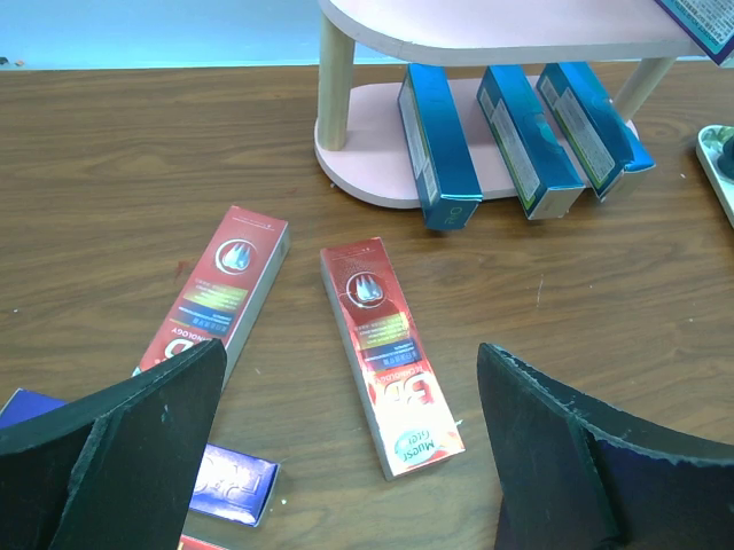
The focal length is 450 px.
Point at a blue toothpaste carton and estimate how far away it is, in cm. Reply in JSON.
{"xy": [450, 191], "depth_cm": 39.7}
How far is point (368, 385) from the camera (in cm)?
33.9
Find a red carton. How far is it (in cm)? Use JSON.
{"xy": [408, 415], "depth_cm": 33.1}
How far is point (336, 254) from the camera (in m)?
0.393
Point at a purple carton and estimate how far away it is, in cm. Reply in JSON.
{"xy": [235, 481], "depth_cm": 28.8}
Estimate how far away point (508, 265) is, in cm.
46.0
